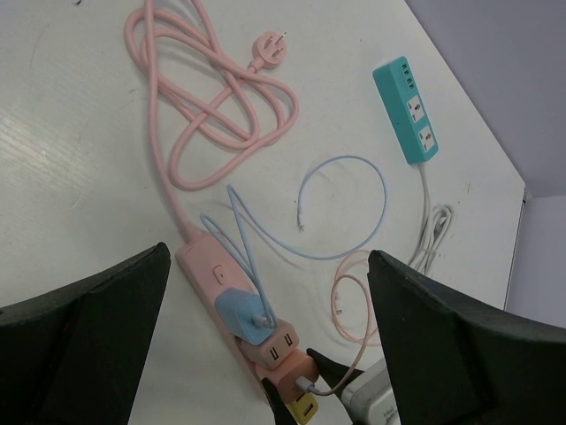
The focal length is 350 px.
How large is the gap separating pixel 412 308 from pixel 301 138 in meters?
0.347

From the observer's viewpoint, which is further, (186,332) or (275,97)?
(275,97)

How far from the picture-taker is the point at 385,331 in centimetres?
12.4

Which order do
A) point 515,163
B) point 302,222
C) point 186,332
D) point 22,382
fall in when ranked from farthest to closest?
1. point 515,163
2. point 302,222
3. point 186,332
4. point 22,382

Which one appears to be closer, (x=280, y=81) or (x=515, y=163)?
(x=280, y=81)

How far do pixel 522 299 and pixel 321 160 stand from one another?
0.678 metres

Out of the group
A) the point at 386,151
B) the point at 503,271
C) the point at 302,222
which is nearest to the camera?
the point at 302,222

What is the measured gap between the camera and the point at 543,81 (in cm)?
59.7

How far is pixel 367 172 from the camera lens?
0.495 meters

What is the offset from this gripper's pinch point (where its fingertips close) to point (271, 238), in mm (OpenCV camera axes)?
(-5, 9, 243)

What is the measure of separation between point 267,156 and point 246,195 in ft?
0.176

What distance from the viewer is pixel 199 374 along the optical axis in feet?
1.106

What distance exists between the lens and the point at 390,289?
11.9 cm

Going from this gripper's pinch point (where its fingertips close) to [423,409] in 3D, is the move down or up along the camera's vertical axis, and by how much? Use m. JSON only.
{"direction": "down", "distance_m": 0.034}

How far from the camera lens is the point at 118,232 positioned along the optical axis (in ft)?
0.981

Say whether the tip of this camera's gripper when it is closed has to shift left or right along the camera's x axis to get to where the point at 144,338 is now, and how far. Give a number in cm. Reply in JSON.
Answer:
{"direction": "left", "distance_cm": 4.4}

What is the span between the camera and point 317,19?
1.473 ft

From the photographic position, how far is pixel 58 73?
277 mm

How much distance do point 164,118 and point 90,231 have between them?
12.2 centimetres

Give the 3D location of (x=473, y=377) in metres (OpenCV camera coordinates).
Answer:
(0.038, 0.032, 0.068)

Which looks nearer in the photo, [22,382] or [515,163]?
[22,382]

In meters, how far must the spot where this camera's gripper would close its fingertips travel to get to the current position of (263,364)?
0.191

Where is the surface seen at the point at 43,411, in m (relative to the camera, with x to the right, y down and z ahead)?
(-0.052, 0.043, 0.075)

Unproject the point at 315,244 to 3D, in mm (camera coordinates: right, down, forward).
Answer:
(42, 37, 432)

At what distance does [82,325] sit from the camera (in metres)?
0.086

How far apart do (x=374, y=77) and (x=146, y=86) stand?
0.336m

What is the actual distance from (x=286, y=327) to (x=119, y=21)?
31.2 cm
